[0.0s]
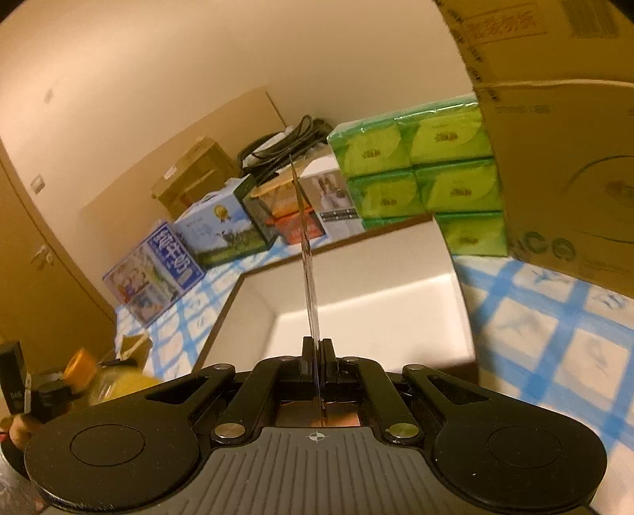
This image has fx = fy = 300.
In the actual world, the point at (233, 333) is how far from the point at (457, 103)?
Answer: 476 millimetres
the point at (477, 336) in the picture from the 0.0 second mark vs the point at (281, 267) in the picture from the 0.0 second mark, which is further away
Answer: the point at (281, 267) in the picture from the 0.0 second mark
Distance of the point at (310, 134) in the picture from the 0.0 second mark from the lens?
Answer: 1304 millimetres
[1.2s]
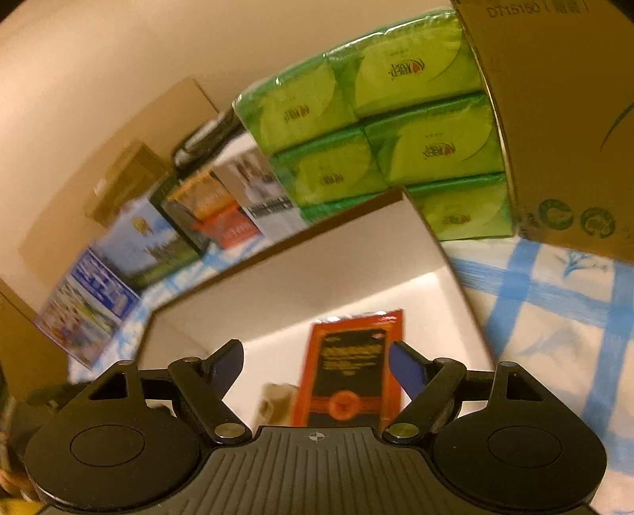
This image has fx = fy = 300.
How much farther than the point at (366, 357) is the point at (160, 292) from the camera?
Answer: 401 millimetres
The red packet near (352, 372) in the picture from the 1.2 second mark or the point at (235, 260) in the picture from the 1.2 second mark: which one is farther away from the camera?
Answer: the point at (235, 260) in the picture from the 1.2 second mark
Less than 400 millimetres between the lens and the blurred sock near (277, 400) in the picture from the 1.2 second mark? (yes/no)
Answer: yes
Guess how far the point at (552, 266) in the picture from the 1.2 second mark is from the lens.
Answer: 226 millimetres
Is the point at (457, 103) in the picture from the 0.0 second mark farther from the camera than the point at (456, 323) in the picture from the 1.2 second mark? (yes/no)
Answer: yes
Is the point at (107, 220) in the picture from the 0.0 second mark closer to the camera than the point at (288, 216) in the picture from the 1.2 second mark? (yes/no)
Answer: no
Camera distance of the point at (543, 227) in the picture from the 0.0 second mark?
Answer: 315 millimetres
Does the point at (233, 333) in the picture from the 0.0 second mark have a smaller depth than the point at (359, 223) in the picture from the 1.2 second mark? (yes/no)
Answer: no
